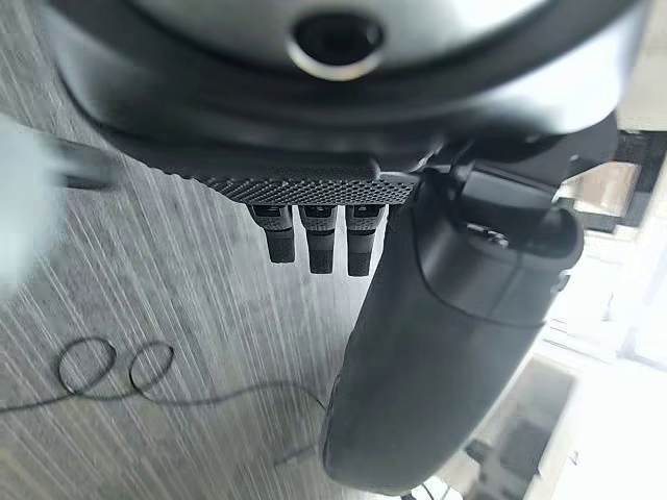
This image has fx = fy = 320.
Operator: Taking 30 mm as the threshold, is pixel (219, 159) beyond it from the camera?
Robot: yep
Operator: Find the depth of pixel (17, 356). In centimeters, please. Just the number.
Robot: 55.6
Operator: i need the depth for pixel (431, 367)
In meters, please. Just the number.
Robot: 0.081
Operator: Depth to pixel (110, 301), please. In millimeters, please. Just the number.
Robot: 653
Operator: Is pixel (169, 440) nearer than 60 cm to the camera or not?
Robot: nope
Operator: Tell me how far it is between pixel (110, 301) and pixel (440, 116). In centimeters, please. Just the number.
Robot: 79.3
